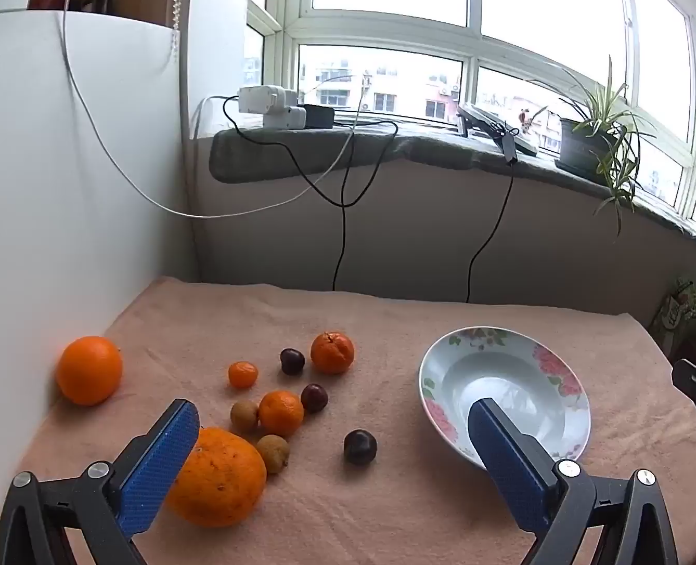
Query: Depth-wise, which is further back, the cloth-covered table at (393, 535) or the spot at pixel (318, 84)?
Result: The spot at pixel (318, 84).
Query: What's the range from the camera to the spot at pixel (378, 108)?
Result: 1.132m.
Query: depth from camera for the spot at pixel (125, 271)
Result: 0.341m.
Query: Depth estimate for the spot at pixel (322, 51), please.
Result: 0.993m.
